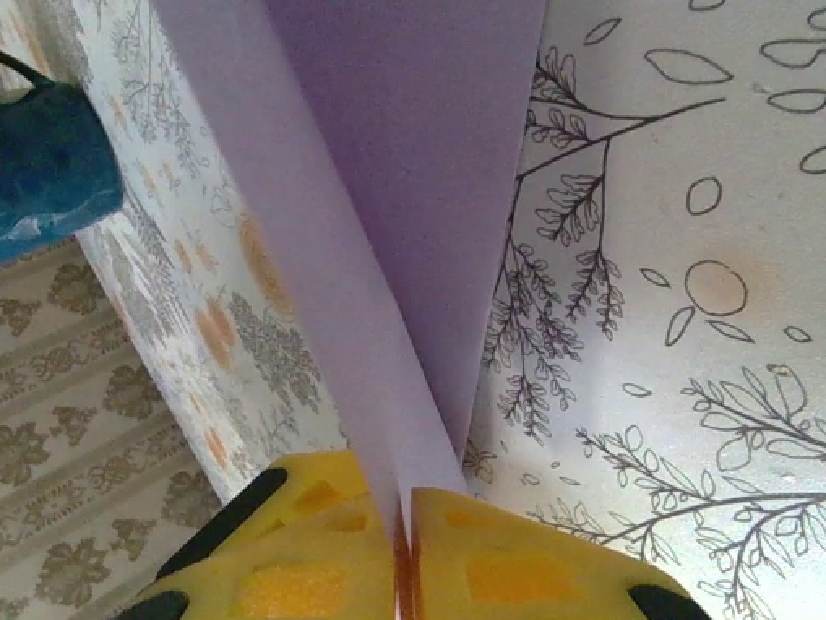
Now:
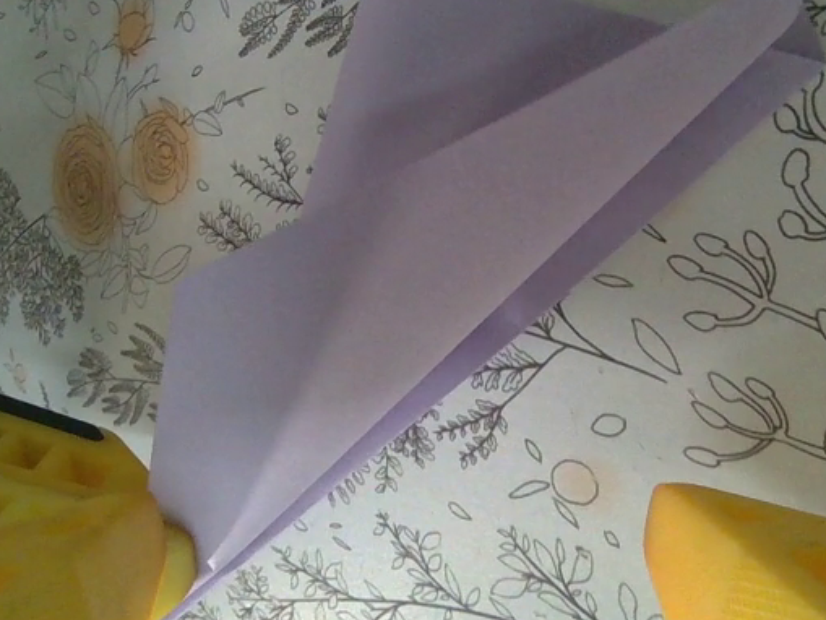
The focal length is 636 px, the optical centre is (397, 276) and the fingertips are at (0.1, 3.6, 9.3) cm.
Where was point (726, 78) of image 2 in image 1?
out of view
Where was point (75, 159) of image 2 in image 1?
[254, 252]
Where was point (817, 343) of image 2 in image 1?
out of view
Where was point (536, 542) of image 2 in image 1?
[724, 385]
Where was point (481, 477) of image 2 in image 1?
[630, 340]
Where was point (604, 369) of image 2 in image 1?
[657, 134]
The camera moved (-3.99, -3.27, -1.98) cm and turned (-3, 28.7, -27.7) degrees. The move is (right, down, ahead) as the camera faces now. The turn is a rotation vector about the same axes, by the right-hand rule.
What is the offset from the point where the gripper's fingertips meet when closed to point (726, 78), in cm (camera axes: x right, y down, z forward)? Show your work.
In image 1: out of view, so can't triangulate
Depth by eye ~ 8.9 cm
Right of the camera = (x - centre x) * depth / focal length = (726 - 397) * 8.9 / 636 = 4.6 cm
Down from the camera = (y - centre y) * depth / focal length = (78 - 276) * 8.9 / 636 = -2.8 cm
Offset = (right, down, depth) - fingertips = (4.6, -2.8, 8.9) - (0.1, 3.6, 9.3) = (4.5, -6.4, -0.4) cm
Would closing now pinch that exact spot? no
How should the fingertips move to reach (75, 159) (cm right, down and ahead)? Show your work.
In image 1: (254, 252)
Lens distortion: small
Without the rotation = (254, 252) rotated by (3, -28.7, 27.7) degrees = (-99, 34)
Disparity in x = -99 - 75 = -174 px
Pixels from centre = -99 - 397 = -496 px
Depth = (focal length * move right - pixels from centre * move ahead) / disparity = (636 * (-3.99) - (-496) * (-1.98)) / (-174) = (-2537.64 - 982.08) / (-174) = -3519.72 / (-174) = 20.2 cm
Right of the camera = (x - centre x) * depth / focal length = (75 - 397) * 20.2 / 636 = -10.2 cm
Down from the camera = (y - centre y) * depth / focal length = (159 - 276) * 20.2 / 636 = -3.7 cm
Offset = (right, down, depth) - fingertips = (-10.2, -3.7, 20.2) - (0.1, 3.6, 9.3) = (-10.3, -7.3, 10.9) cm
Would closing now pinch that exact spot? no
